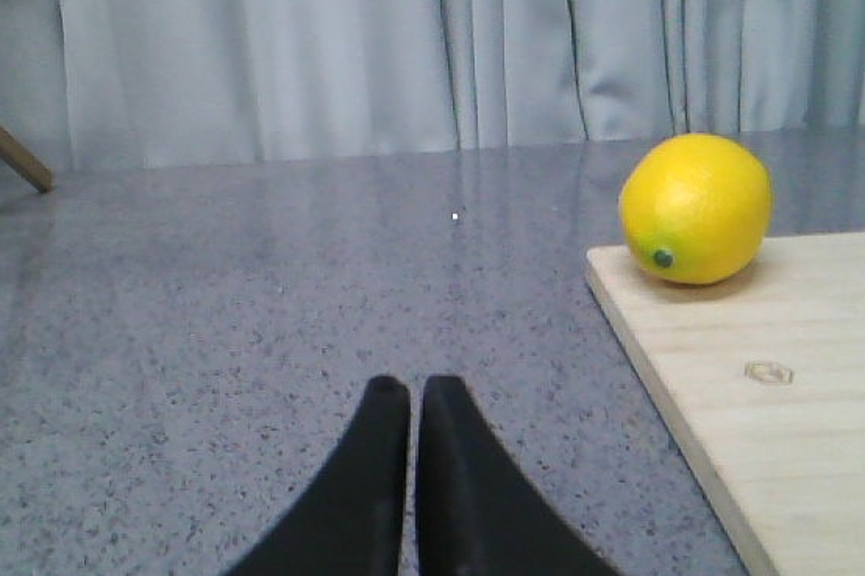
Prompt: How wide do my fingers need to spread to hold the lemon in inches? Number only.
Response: 2.7

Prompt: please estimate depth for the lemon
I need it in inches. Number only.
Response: 13.3

